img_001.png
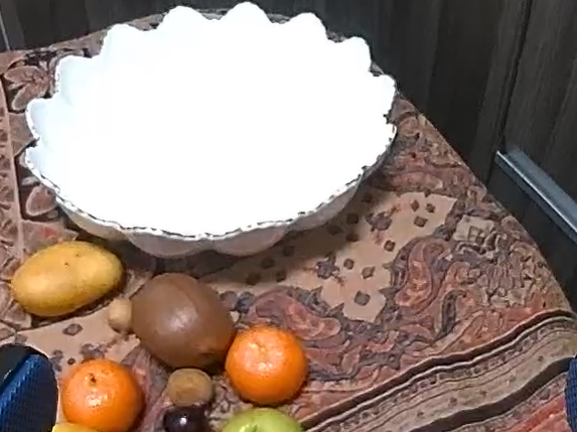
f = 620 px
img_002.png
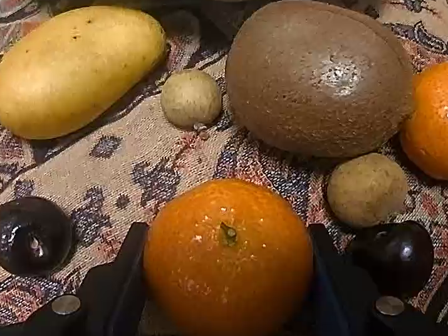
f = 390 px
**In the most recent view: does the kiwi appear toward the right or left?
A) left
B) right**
B)

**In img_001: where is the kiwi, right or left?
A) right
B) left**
B)

